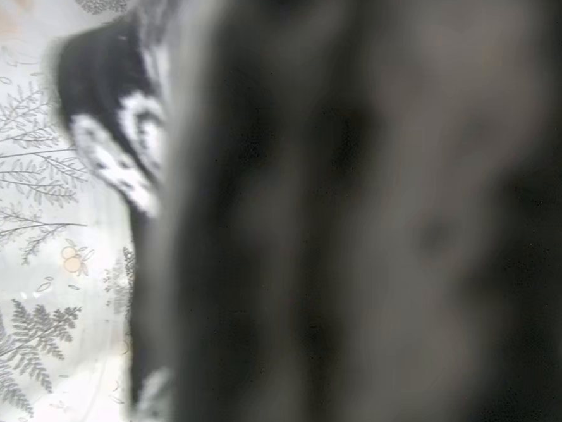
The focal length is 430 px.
In this photo, does point 406,385 lie less than 10 cm from the point the shot was taken from? True or false?
=> false
Can you estimate how far point 19,4 is from point 406,385?
=> 32.2 cm
So how far is point 13,368 from point 114,240?
=> 9.7 cm
Tell me how far into the scene point 12,255 sits, measured from the camera.
=> 33.4 cm
Range to point 114,240?
=> 32.6 cm
